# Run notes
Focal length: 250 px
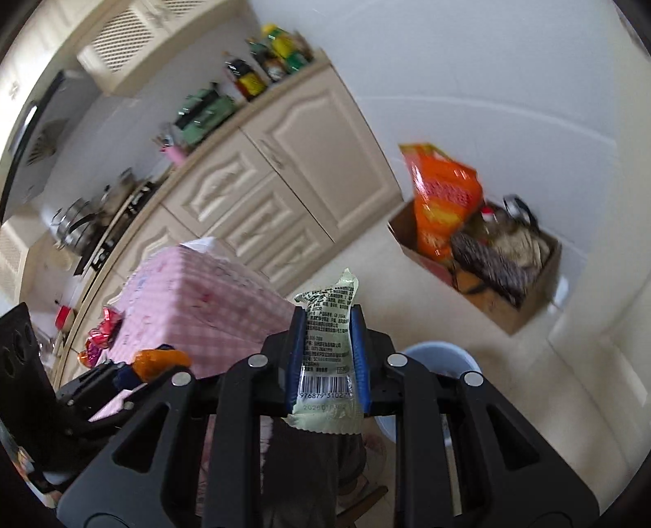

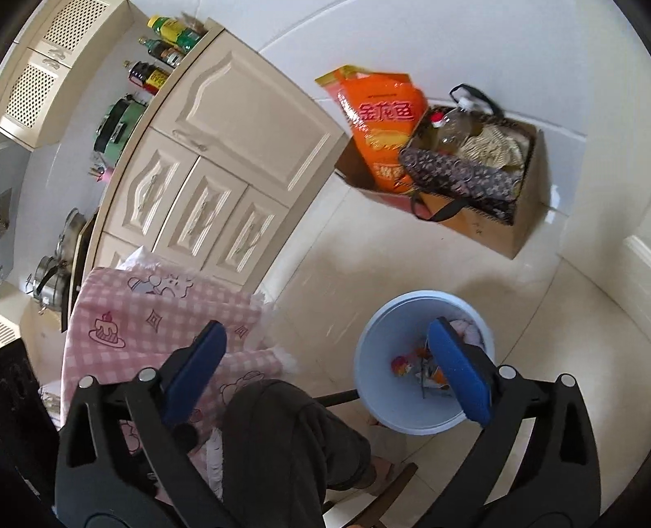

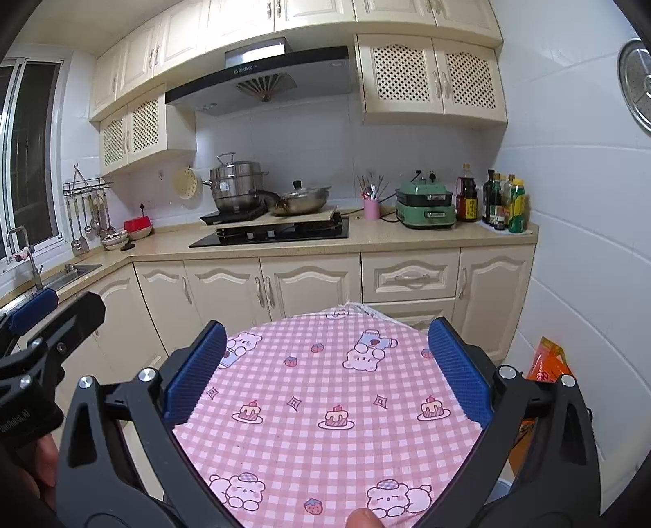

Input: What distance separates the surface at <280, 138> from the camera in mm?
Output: From the viewpoint of this photo, the surface at <280, 138> is 1353 mm away.
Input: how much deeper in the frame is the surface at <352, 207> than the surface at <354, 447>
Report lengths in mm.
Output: Subtracting the depth of the surface at <354, 447> from that of the surface at <352, 207> gives 1157 mm.
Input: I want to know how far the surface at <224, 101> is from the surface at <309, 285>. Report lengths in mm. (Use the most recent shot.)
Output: A string stretched from the surface at <224, 101> to the surface at <309, 285> would measure 1123 mm.
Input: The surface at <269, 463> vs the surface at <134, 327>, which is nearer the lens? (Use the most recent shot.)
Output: Of the surface at <269, 463> and the surface at <134, 327>, the camera is closer to the surface at <269, 463>.
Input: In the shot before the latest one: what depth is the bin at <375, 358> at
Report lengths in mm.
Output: The range from the camera to the bin at <375, 358> is 467 mm.
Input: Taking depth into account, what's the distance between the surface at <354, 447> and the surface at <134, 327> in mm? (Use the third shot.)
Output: A straight line from the surface at <354, 447> to the surface at <134, 327> would be 1385 mm long.
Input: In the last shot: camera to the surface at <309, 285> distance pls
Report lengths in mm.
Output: The surface at <309, 285> lies at roughly 1021 mm from the camera.
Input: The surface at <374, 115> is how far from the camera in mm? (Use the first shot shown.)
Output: From the lens, the surface at <374, 115> is about 806 mm away.
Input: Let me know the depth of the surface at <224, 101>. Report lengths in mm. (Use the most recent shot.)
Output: The distance between the lens and the surface at <224, 101> is 1126 mm.
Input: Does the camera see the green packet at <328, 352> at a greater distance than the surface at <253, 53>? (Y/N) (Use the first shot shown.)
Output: N
